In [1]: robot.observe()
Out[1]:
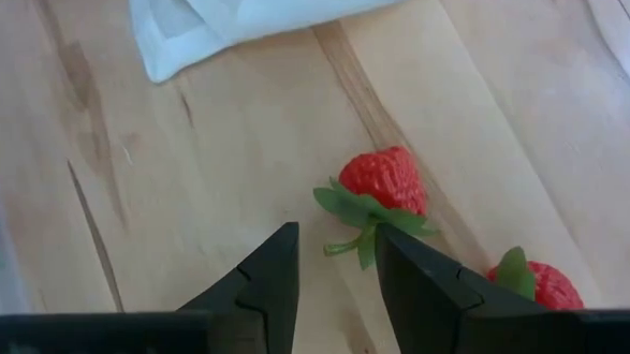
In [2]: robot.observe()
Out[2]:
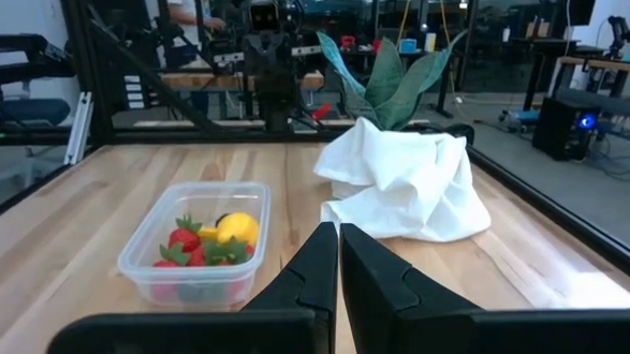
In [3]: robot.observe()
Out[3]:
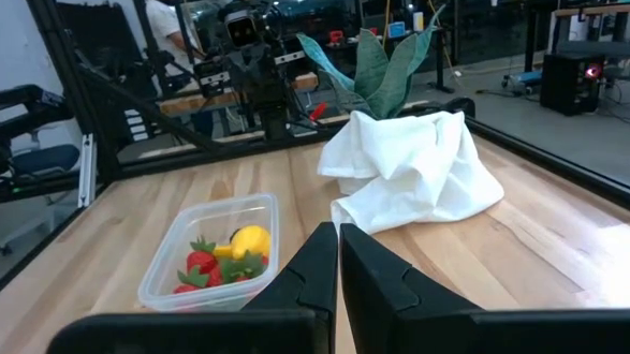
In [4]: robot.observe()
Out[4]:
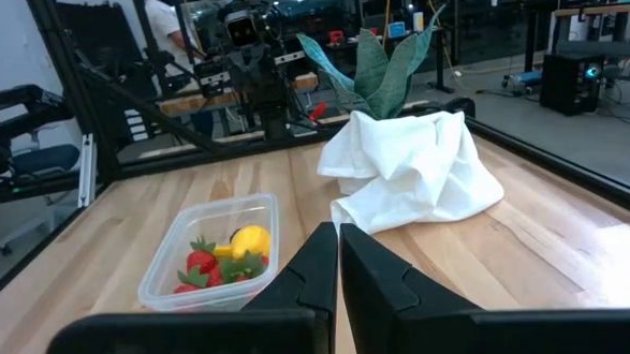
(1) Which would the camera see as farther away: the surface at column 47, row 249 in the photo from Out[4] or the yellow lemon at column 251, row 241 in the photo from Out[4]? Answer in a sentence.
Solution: Between the surface at column 47, row 249 in the photo from Out[4] and the yellow lemon at column 251, row 241 in the photo from Out[4], the more distant from the lens is the surface at column 47, row 249 in the photo from Out[4].
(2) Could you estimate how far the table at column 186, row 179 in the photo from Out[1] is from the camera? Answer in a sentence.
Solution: Measured from the camera, the table at column 186, row 179 in the photo from Out[1] is 14.3 centimeters away.
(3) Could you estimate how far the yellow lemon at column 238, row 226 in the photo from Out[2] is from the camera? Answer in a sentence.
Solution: By my estimate, the yellow lemon at column 238, row 226 in the photo from Out[2] is 35.2 centimeters from the camera.
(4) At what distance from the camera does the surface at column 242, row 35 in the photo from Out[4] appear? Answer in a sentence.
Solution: Relative to the camera, the surface at column 242, row 35 in the photo from Out[4] sits at a depth of 52.3 centimeters.
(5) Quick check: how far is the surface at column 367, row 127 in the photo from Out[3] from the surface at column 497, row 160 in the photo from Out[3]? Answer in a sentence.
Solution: The direct distance between the surface at column 367, row 127 in the photo from Out[3] and the surface at column 497, row 160 in the photo from Out[3] works out to 23.3 centimeters.
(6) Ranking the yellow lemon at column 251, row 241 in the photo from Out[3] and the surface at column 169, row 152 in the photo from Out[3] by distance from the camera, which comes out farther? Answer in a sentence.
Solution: Between the yellow lemon at column 251, row 241 in the photo from Out[3] and the surface at column 169, row 152 in the photo from Out[3], the one lying at greater depth is the surface at column 169, row 152 in the photo from Out[3].
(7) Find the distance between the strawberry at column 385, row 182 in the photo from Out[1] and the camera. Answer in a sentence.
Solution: Relative to the camera, the strawberry at column 385, row 182 in the photo from Out[1] sits at a depth of 12.1 centimeters.
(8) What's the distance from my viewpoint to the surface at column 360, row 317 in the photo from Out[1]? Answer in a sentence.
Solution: Relative to the camera, the surface at column 360, row 317 in the photo from Out[1] sits at a depth of 13.6 centimeters.
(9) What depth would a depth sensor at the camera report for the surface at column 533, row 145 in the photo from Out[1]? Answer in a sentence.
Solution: Measured from the camera, the surface at column 533, row 145 in the photo from Out[1] is 14.0 centimeters away.
